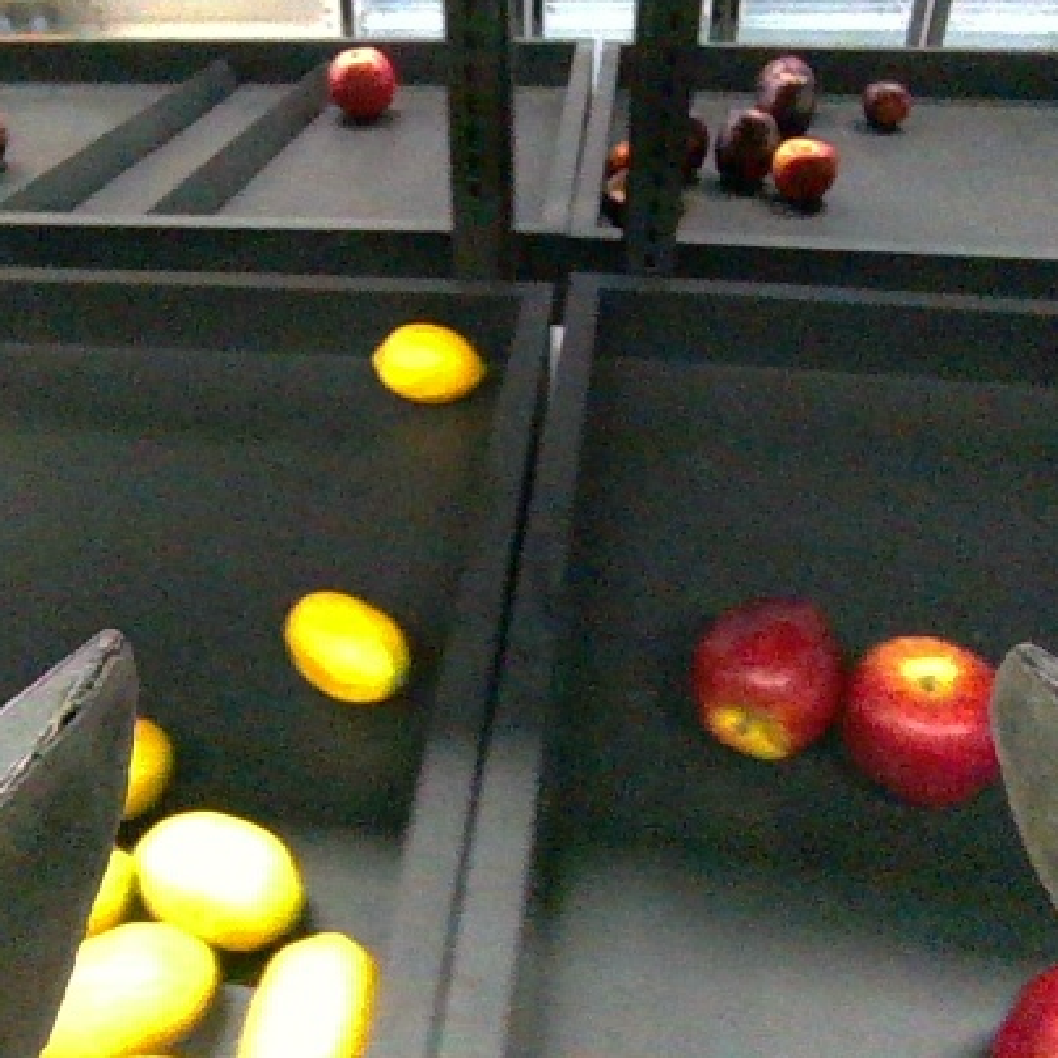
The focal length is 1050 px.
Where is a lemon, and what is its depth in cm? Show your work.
Location: (420, 362)
Edge pixels: (394, 331), (460, 397)
Span in pixels = √((460 − 394)² + (397 − 331)²) = 93 px
Real span ≈ 8.3 cm
Depth = focal length × real span / span in pixels = 1050 × 8.3 / 93 = 93.7 cm
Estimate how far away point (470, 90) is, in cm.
85.1
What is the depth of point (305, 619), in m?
0.623
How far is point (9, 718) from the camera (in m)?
0.083
